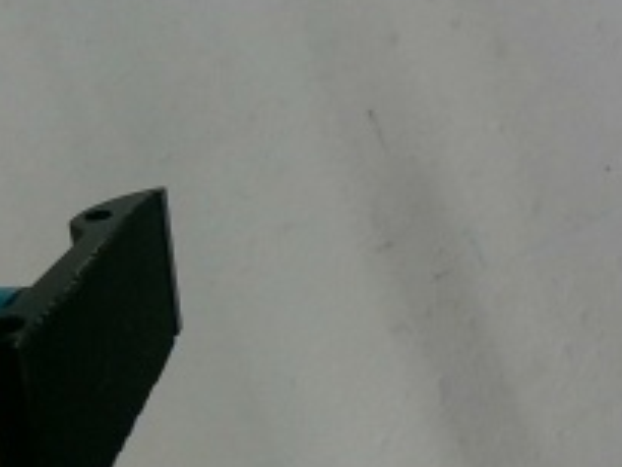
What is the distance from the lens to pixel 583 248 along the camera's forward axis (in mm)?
219

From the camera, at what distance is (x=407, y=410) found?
0.225 metres

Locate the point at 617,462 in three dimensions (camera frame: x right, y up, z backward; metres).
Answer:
(0.102, -0.076, -0.217)

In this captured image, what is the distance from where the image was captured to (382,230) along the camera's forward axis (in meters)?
0.226

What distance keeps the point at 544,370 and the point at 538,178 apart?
65mm

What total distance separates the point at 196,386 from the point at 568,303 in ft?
0.422

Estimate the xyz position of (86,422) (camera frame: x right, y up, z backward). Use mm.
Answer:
(-25, -21, -78)

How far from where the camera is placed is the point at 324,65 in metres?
0.228

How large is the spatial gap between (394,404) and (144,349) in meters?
0.147

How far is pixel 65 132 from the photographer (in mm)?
238

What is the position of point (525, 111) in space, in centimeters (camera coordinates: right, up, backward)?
(7.4, 4.2, -22.1)

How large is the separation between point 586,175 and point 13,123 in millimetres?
200

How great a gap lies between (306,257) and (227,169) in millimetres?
41

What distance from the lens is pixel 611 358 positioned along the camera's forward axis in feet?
0.714

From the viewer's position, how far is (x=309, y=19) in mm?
229

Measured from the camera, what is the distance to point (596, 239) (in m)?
0.218

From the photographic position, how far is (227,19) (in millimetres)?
232
